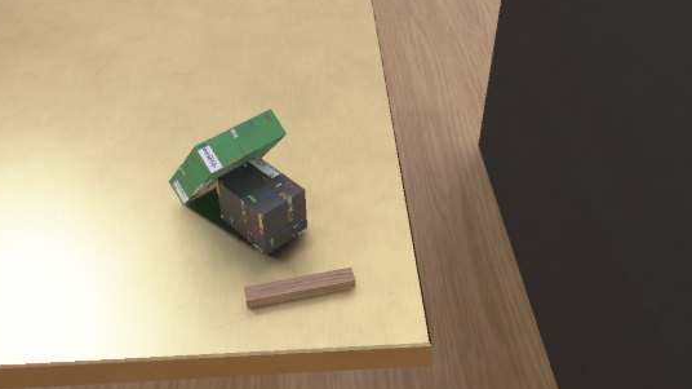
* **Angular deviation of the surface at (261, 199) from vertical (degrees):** 90
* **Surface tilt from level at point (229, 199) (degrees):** 89
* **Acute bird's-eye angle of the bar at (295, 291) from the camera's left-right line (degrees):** 13
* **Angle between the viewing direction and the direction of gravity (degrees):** 49
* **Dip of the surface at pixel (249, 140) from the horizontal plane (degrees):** 40
